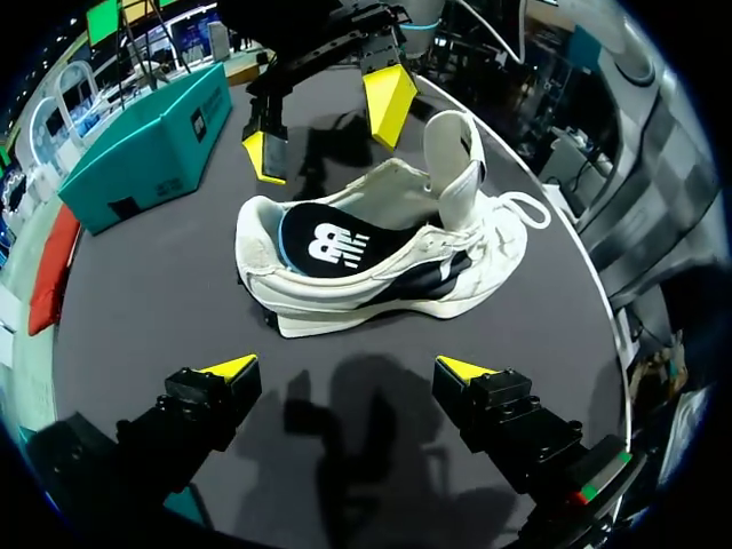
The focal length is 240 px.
Q1. How far does the camera sit from the dark logo insole at (333, 243) (cm)? Digits only.
A1. 17.2

Q2. Estimate depth: the sneaker at (378, 245). Measure in cm. Digits only.
A2. 20.1

Q3. Report the depth value at point (348, 383). Measure in cm. Digits only.
A3. 19.7

Q4. Tell me whether point (493, 230) is closer to the camera than point (431, 128). Yes or no?
A4. no

Q5. What depth does the camera see point (164, 357) at (cm)? Digits only.
A5. 18.9

Q6. What distance is point (345, 383) from the camera at (cm)? Digits only.
A6. 19.7

Q7. what depth is point (221, 359) at
Measure in cm. Digits only.
A7. 19.8

Q8. What's the distance from my viewpoint to point (364, 424) (cm)? Digits only.
A8. 18.1

